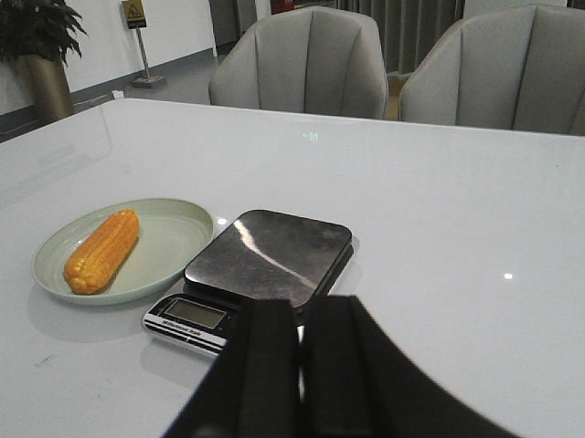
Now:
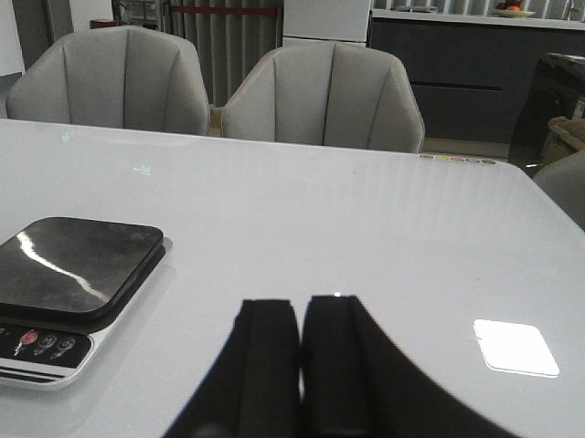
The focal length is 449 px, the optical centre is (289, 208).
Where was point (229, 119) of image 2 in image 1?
[408, 99]
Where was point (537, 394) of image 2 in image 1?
out of view
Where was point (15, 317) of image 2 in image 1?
[234, 302]
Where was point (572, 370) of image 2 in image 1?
out of view
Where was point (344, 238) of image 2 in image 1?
[543, 248]
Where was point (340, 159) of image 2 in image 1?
[538, 148]
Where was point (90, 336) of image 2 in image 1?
[294, 329]
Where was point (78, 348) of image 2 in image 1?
hidden
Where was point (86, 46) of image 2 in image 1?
[274, 31]
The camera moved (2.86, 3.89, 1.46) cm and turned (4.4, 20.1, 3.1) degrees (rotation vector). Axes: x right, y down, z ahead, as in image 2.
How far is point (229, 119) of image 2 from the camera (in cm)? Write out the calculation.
Match in image 1: (408, 99)
Lens distortion: small
Without the rotation = (408, 99) rotated by (-4.4, -20.1, -3.1) degrees = (242, 136)
Shift in y = 136 - 119 = 17 px
Pixels from centre = 136 - 208 = -72 px
Depth = (focal length * move down - pixels from centre * move ahead) / shift = (449 * 3.89 - (-72) * 1.46) / 17 = (1746.61 - (-105.12)) / 17 = 1851.73 / 17 = 108.9 cm
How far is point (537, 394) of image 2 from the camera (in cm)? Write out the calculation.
Match in image 1: out of view, so can't triangulate
Depth ≈ 34.6 cm
